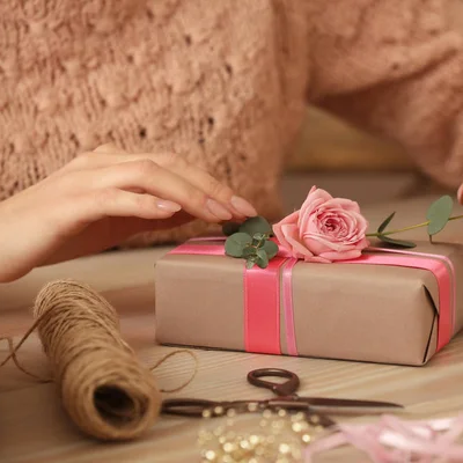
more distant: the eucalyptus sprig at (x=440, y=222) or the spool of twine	the eucalyptus sprig
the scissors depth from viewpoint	61 centimetres
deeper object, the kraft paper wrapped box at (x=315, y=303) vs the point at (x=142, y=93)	the point at (x=142, y=93)
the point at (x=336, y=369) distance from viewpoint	67 centimetres
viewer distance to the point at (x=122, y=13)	91 centimetres
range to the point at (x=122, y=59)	92 centimetres
